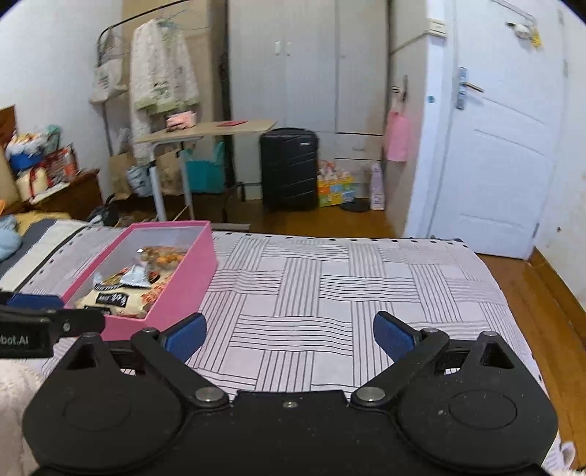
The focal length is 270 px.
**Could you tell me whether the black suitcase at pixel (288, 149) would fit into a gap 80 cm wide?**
yes

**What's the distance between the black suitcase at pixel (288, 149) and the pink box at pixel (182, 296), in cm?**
135.9 cm

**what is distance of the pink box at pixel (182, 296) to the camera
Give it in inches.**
16.2 in

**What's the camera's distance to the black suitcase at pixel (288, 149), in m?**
1.566 m

